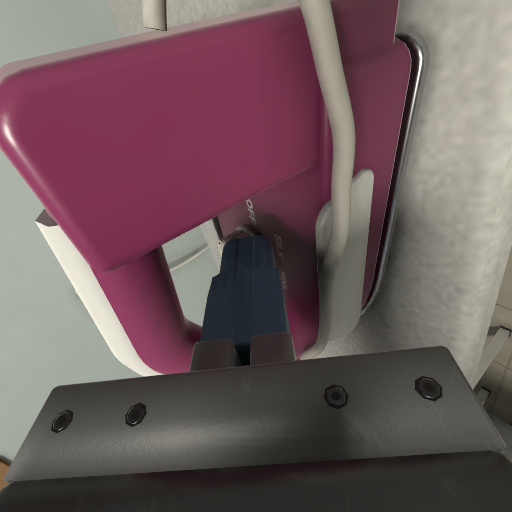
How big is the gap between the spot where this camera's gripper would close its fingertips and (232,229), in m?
0.068

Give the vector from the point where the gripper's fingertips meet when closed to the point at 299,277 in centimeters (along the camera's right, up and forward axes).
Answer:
(2.4, -0.5, 1.8)

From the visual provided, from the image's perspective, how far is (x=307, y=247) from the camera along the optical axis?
12.8cm

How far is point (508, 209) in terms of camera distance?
0.356ft

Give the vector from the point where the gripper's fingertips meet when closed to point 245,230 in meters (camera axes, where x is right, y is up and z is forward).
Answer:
(-0.005, 0.021, 0.030)

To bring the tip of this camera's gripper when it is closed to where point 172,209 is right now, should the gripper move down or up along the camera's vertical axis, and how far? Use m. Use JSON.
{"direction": "up", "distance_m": 0.018}

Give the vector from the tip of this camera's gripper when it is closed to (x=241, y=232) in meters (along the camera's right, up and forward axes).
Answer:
(-0.008, 0.020, 0.030)

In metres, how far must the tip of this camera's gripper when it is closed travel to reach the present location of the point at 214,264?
0.505

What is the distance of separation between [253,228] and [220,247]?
23mm

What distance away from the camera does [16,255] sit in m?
0.424

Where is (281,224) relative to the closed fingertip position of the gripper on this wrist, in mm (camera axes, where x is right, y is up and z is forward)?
(13, 21, 5)

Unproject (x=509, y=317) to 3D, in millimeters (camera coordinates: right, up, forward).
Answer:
(925, -224, 1032)

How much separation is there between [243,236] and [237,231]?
0.033 feet

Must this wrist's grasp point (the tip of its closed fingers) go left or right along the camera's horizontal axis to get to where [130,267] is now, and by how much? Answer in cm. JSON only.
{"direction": "left", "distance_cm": 4.7}

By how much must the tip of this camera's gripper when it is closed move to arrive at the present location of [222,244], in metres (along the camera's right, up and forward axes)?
(-0.018, 0.013, 0.030)

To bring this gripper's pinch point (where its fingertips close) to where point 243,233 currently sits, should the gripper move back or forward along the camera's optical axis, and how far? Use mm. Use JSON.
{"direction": "forward", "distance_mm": 29}

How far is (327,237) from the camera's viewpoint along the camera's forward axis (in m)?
0.110

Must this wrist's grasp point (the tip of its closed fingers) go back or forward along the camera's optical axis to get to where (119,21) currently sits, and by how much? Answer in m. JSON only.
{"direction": "forward", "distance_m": 0.165}

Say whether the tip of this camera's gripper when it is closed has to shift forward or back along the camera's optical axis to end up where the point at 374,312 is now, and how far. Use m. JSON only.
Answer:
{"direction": "forward", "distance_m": 0.064}
